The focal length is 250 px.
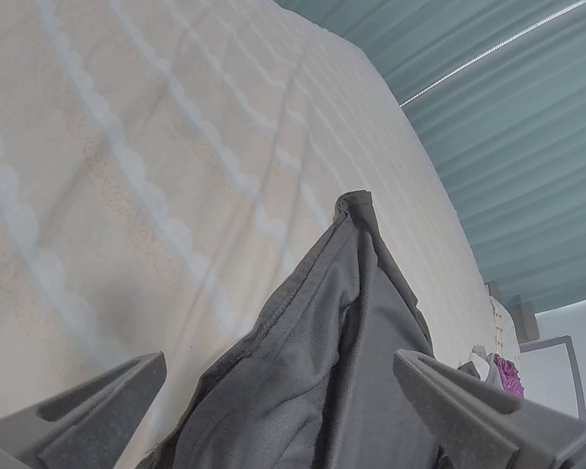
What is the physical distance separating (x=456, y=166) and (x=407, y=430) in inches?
56.85

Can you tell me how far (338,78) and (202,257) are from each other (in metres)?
0.550

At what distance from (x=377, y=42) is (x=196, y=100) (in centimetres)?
147.9

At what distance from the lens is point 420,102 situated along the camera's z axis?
1218 millimetres

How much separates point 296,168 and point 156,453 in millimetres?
258

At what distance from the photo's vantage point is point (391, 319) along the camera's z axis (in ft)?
0.970

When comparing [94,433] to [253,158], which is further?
[253,158]

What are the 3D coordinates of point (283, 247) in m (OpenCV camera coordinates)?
(-0.008, 0.011, 0.211)

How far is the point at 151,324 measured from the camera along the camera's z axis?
0.408 feet

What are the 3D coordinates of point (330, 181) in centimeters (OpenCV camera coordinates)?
(4.6, -6.6, 30.6)

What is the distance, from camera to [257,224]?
0.657ft

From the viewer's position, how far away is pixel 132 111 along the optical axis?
0.153m

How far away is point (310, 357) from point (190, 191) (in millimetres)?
154

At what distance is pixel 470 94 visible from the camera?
106.2 centimetres

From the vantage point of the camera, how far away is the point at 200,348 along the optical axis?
0.452ft

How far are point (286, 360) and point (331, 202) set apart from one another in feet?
0.602

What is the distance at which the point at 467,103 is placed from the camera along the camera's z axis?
109.2 cm

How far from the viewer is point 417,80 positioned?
3.835 feet

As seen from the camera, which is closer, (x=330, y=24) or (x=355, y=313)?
(x=355, y=313)

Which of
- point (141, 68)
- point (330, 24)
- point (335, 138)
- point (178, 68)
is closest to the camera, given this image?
point (141, 68)

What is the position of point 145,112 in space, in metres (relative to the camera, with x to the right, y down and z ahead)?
(-0.111, -0.094, 0.161)

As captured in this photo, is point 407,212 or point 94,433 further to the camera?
point 407,212

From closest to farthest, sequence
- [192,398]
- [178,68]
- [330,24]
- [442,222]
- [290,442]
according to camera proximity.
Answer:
[192,398], [290,442], [178,68], [442,222], [330,24]
